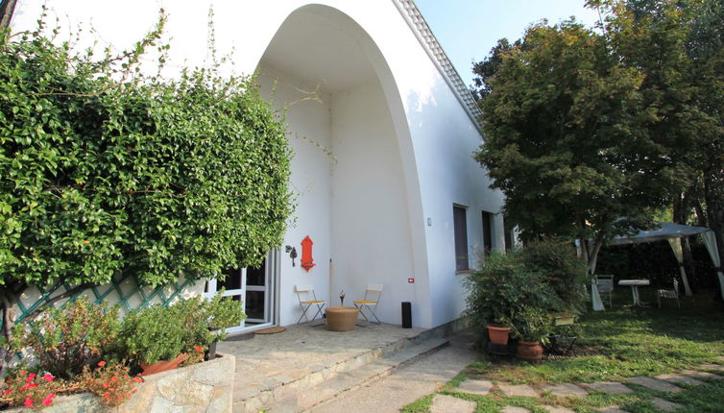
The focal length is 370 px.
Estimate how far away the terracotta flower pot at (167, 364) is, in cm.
270.5
